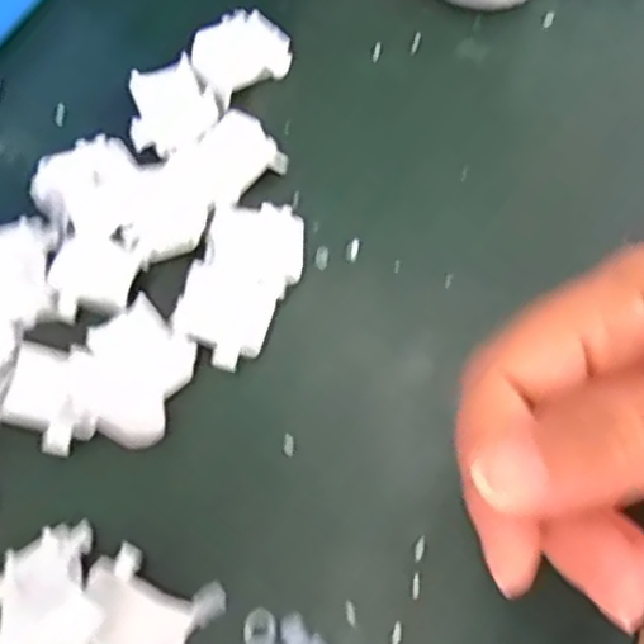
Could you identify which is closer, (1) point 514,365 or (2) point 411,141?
(1) point 514,365

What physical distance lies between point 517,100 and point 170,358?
0.154 m

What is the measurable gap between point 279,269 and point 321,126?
0.200 ft

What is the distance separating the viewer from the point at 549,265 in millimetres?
281

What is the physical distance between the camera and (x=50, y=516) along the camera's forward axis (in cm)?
27.4

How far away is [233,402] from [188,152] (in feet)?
0.301

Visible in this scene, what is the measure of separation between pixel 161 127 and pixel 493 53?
0.412 feet

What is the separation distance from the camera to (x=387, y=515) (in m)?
0.264

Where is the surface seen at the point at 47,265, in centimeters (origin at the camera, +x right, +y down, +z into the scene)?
(-9.0, -1.9, 29.9)

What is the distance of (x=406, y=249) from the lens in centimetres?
29.1

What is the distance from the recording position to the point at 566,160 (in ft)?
0.960

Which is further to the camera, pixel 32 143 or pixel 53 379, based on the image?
pixel 32 143

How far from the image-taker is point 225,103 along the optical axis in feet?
1.035

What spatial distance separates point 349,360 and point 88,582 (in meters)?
0.100

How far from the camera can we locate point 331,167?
305 millimetres

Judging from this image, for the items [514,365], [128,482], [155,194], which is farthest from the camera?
[155,194]

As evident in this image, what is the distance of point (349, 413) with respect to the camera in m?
0.275

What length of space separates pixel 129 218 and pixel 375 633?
6.22 inches

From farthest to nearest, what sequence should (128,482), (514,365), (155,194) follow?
(155,194), (128,482), (514,365)

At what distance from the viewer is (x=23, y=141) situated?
1.068 ft

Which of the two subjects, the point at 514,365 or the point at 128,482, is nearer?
the point at 514,365

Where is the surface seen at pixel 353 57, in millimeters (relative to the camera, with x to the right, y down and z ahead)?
(12, -100, 319)

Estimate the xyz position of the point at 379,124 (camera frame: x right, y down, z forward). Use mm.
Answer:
(22, -73, 310)
